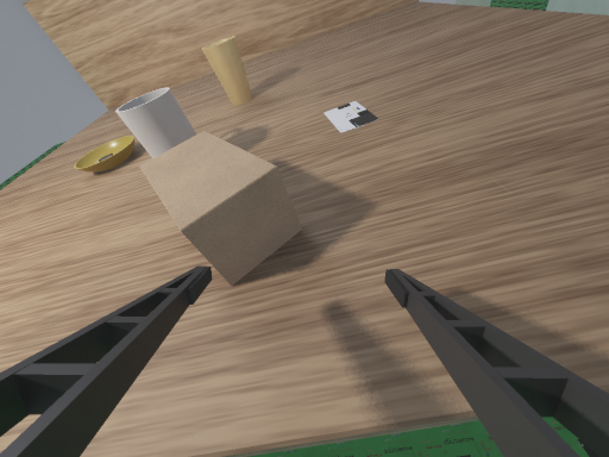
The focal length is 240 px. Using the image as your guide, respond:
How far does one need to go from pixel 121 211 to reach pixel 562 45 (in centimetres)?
64.8

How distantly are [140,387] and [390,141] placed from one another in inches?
12.48

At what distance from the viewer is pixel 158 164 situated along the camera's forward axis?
0.760 feet

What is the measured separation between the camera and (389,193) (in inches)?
8.73

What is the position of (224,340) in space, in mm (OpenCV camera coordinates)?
(-55, 77, 166)

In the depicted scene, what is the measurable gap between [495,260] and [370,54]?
566mm

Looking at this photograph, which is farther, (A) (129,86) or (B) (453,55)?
(A) (129,86)

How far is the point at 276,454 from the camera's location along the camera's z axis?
71.0 centimetres

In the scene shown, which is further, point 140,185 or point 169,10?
point 169,10

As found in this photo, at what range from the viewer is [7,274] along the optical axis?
0.986 ft

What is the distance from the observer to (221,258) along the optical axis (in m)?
0.177

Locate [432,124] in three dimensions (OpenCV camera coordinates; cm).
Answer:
(14.9, -12.1, 28.2)

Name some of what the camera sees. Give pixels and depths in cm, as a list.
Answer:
- card (350, 117): 34.9 cm
- bowl (104, 151): 50.9 cm
- box (224, 202): 15.8 cm
- cup (230, 69): 48.5 cm
- mug (157, 120): 28.9 cm

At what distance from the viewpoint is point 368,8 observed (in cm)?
83.6

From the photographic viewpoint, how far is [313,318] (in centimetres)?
16.0

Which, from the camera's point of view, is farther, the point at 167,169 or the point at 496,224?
the point at 167,169

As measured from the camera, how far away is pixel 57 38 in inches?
31.83

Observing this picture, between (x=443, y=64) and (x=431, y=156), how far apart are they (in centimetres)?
26.5
